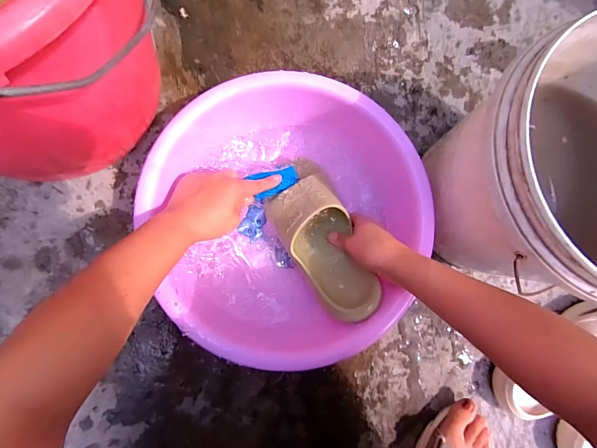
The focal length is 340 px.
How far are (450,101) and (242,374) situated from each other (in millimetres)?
530

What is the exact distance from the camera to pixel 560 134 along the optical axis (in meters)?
0.423

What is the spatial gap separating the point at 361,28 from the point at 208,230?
0.422m

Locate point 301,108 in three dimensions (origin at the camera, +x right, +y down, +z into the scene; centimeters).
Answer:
(0.4, -15.6, 46.2)

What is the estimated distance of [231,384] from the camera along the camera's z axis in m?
0.476

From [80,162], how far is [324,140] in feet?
1.017

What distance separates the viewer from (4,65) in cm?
18.3

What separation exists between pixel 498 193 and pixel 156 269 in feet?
1.004

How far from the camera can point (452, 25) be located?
57.5 centimetres

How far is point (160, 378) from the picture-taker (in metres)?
0.463

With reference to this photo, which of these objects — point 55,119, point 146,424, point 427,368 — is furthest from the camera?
point 427,368

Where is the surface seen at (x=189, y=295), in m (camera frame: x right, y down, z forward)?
(-0.127, 0.083, 0.400)

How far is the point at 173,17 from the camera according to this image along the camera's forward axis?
0.514 meters

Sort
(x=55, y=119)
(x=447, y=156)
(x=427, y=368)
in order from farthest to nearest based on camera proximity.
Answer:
(x=427, y=368) → (x=447, y=156) → (x=55, y=119)

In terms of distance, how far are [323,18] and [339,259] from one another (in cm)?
38.8

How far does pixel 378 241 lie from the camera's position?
384mm

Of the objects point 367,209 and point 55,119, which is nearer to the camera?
point 55,119

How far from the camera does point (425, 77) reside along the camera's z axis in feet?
1.838

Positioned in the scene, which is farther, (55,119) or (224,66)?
(224,66)

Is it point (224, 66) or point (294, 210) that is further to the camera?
point (224, 66)

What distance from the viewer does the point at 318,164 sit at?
0.509 metres

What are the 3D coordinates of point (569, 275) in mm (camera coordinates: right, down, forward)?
(222, 42, 280)

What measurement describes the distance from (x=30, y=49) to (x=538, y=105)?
0.519 m
